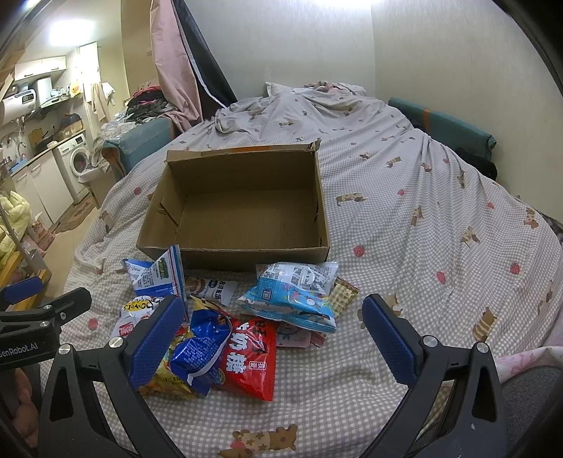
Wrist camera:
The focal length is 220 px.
Say the depth of the empty cardboard box at (242, 208).
A: 1617 mm
B: 822 mm
C: 418 mm
C
Say the depth of the checked sheet at (423, 218).
A: 626 mm
B: 358 mm
B
does the light blue bag at (291, 298) sit further than 500 mm away from the lens
A: No
B: Yes
A
Can you measure the light blue bag at (291, 298) to the red packet at (252, 356)?
A: 134 mm
B: 75 mm
B
From where this photo was taken, how far away is the dark blue packet at (203, 347)?
A: 312 mm
B: 56 mm
C: 99 mm
D: 176 mm
D
Depth estimate for the red packet at (252, 356), please.
A: 754 mm
B: 485 mm
C: 311 mm
D: 200 mm
D
